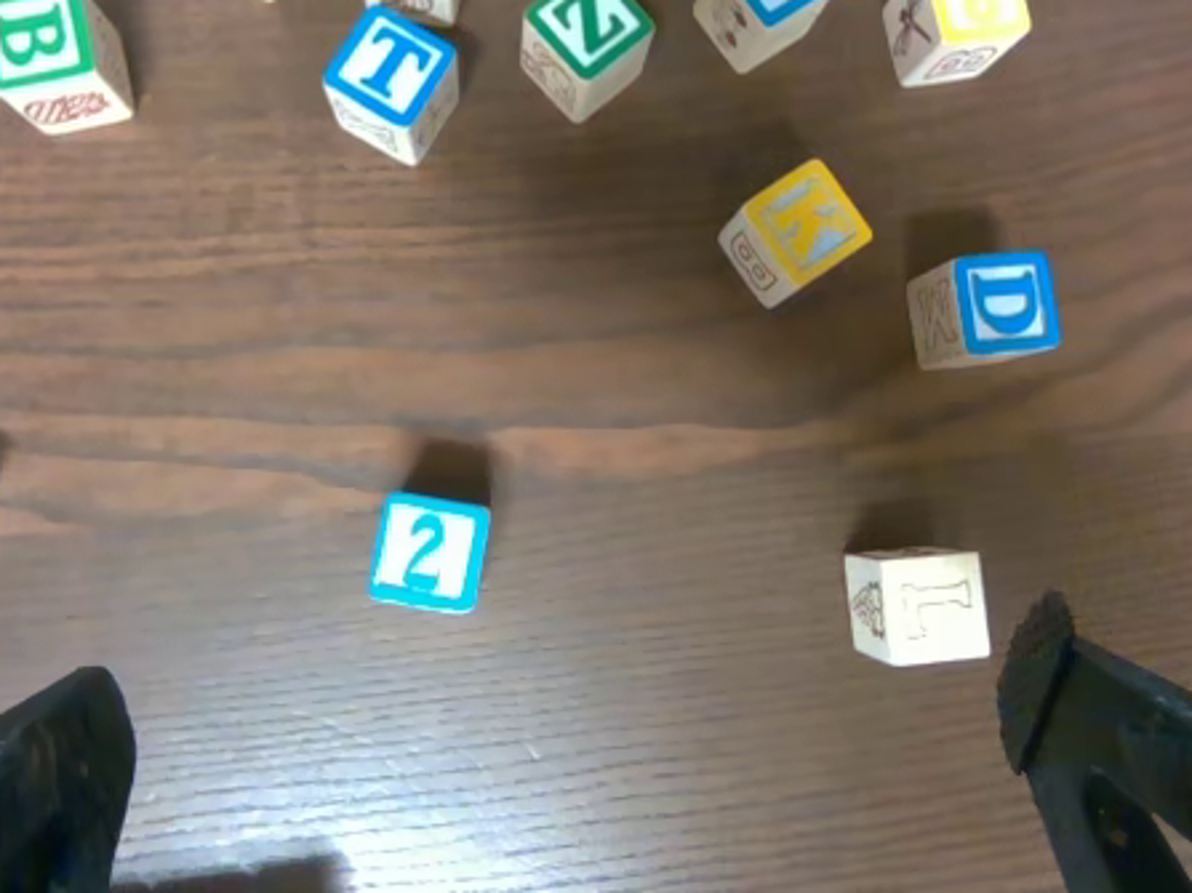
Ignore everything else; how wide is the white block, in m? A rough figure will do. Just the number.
0.04
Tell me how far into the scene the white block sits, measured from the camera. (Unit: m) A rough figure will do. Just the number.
0.25
